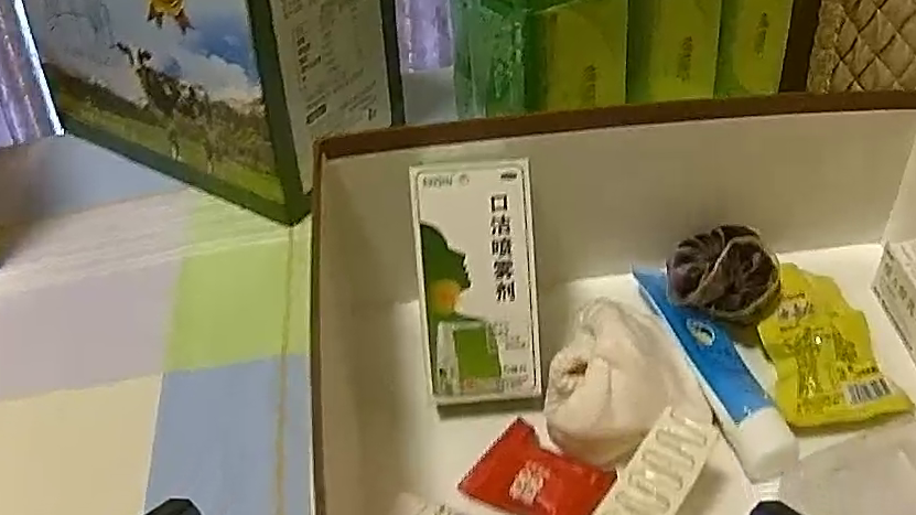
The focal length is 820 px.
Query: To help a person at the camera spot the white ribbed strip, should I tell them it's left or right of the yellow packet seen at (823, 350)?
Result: left
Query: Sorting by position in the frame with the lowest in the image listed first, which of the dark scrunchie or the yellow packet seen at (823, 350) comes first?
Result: the yellow packet
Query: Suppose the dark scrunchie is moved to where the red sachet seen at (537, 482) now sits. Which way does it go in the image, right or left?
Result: left
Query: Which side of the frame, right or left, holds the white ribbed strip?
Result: right
